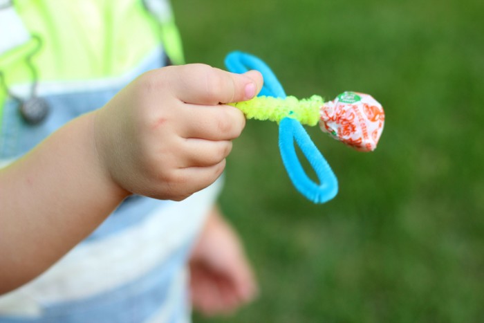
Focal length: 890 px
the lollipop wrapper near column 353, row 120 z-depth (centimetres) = 35
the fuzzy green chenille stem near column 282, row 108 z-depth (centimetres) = 35
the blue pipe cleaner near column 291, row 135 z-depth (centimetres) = 34
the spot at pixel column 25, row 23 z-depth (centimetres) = 41
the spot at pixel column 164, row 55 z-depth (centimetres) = 47
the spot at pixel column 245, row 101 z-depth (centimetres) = 35
